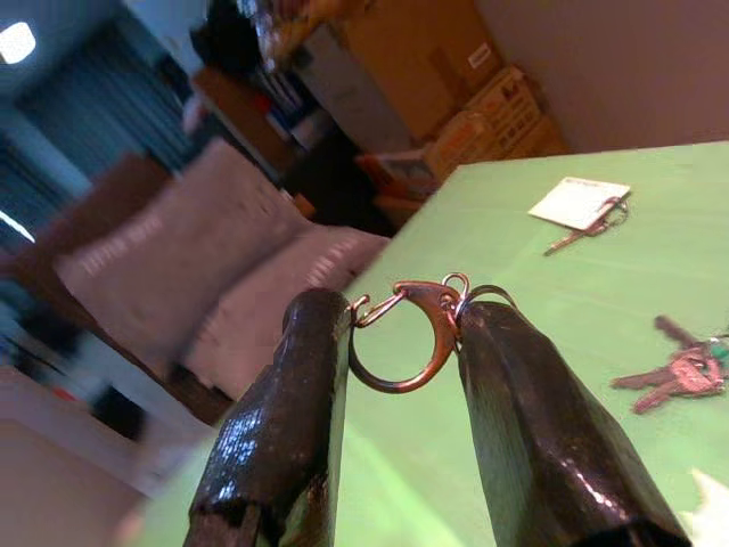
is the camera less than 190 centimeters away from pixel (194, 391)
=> yep
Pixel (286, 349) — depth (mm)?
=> 75 millimeters
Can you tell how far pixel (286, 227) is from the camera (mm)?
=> 929 millimeters
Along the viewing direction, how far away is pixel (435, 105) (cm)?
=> 104.2 centimeters
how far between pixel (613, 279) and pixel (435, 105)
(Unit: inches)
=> 31.6 inches
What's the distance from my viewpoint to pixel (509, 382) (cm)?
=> 7.0 centimeters
